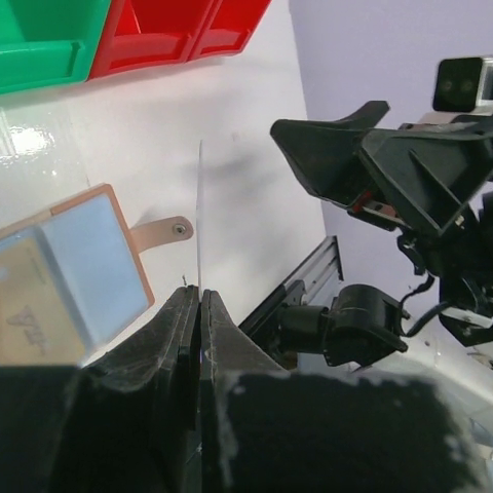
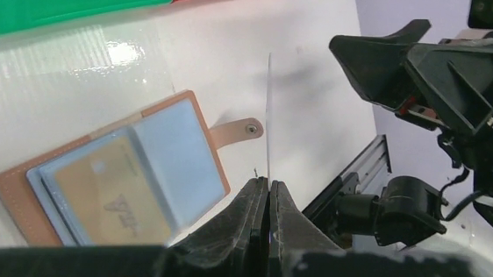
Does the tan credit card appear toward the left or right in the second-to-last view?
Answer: Left
